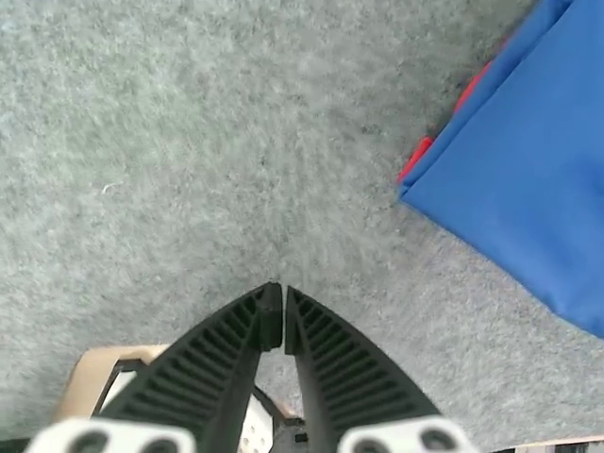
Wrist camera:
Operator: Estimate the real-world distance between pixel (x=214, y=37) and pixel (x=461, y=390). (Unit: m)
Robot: 0.247 m
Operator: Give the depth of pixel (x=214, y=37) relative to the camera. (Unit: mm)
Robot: 208 mm
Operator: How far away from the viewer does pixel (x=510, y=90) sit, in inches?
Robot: 7.8 in
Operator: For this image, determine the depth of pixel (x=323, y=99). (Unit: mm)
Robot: 219 mm
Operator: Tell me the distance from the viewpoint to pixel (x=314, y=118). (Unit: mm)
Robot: 221 mm
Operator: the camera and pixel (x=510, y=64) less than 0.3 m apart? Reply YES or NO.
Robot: YES
